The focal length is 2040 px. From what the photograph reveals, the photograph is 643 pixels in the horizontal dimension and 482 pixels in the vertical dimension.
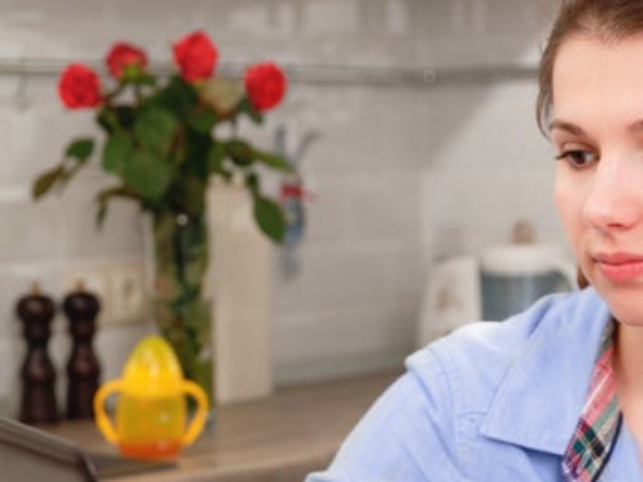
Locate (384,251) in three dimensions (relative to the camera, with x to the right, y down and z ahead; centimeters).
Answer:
(12, 2, 383)

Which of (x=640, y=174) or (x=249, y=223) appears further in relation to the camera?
(x=249, y=223)

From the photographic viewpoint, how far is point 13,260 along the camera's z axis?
10.4 ft

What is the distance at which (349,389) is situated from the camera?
3.41m

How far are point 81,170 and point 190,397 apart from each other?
43cm

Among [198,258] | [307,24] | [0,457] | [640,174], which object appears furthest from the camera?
[307,24]

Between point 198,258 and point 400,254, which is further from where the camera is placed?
point 400,254

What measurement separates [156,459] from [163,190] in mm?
482

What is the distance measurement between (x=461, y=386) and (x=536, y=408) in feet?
0.23

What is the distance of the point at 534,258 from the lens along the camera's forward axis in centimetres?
347

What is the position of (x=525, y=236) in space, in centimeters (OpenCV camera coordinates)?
(35, -1, 355)

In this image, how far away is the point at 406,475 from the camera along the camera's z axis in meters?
1.71

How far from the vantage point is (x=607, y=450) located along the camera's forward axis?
1.71 meters

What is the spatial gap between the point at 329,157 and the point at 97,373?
78 centimetres

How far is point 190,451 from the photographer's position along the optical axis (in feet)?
9.00

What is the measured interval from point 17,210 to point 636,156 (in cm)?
178

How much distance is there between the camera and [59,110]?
3230 millimetres

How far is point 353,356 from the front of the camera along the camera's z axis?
3.73 meters

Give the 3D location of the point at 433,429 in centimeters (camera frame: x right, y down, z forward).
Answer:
(10, 16, 173)

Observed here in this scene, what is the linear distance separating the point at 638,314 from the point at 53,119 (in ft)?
5.93

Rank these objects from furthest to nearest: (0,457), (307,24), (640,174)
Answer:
(307,24) > (640,174) > (0,457)

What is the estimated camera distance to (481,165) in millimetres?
3857

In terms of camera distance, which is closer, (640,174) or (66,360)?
(640,174)
